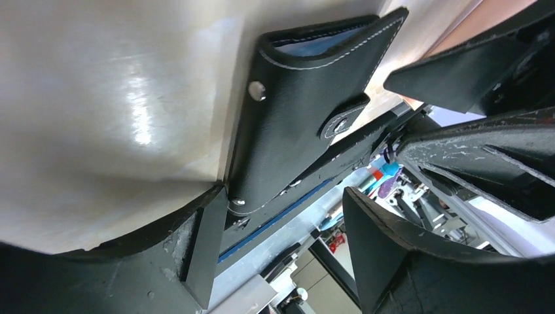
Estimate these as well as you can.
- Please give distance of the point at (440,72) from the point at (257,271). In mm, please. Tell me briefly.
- Estimated: 557 mm.
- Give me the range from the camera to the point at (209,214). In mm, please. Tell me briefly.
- Depth: 117 mm.
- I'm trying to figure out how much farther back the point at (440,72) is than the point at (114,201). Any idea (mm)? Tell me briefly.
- Estimated 69 mm.
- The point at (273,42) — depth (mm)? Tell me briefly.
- Maybe 87 mm.
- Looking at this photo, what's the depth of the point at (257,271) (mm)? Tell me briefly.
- Approximately 613 mm.
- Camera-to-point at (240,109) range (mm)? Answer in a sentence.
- The point at (240,109) sits about 109 mm away.
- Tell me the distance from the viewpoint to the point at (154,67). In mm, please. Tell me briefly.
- Roughly 69 mm from the viewpoint.
